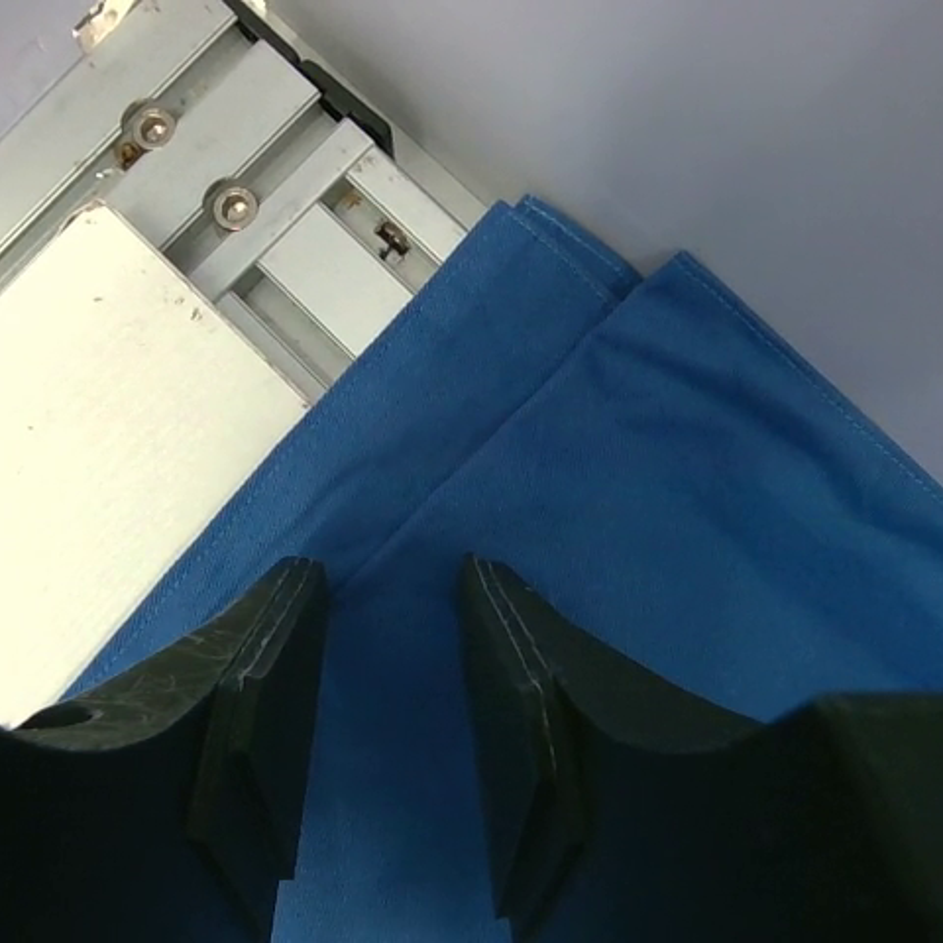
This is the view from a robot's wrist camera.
depth of the cloth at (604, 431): 16cm.
end effector lateral offset to the cloth: Right: 5cm.
